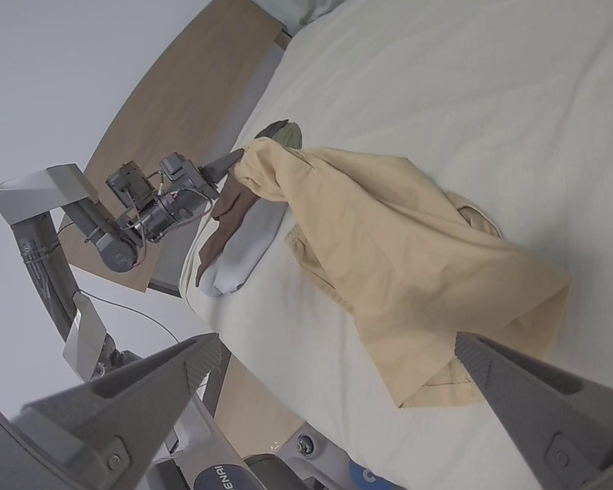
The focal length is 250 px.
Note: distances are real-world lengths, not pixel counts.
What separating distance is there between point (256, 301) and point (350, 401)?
0.284 metres

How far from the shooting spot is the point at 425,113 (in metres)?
0.337

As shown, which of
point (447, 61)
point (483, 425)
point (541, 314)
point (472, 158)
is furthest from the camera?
point (447, 61)

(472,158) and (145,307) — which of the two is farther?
(145,307)

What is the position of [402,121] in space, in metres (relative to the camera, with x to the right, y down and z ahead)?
(0.158, -0.202, 0.370)

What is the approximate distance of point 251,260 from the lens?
56.5 centimetres

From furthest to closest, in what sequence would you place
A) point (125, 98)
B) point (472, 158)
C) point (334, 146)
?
point (125, 98), point (334, 146), point (472, 158)

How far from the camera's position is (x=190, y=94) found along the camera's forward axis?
3.074ft

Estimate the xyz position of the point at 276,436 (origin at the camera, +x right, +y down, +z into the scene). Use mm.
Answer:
(-141, 806, 957)

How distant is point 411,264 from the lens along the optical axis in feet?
0.701

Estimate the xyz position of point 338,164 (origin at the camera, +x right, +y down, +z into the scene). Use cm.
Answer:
(3.8, -9.8, 30.0)

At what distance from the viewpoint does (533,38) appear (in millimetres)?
209

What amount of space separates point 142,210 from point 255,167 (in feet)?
0.640

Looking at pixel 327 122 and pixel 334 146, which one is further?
pixel 327 122

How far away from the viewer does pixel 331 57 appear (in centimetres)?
68.1

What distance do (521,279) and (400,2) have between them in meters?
0.832

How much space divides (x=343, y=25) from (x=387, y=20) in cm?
29.4

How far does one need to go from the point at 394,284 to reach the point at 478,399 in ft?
0.461

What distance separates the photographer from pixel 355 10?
2.387ft

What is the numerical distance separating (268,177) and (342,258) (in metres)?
0.163

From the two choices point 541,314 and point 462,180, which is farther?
point 462,180

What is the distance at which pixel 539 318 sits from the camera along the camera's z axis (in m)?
0.159

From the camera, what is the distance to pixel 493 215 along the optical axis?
228 millimetres
